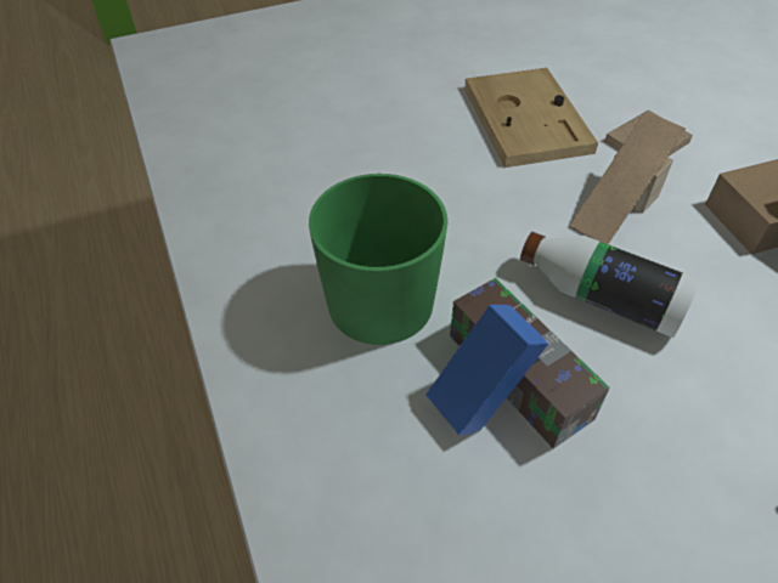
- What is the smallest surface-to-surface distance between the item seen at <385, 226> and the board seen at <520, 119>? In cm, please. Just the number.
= 18.6
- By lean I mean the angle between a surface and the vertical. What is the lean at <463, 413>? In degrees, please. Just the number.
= 37
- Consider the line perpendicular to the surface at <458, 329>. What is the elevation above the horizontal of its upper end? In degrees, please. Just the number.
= 0
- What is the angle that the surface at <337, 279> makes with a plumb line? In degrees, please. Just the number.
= 4
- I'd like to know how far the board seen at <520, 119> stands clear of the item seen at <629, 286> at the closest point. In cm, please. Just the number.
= 13.6
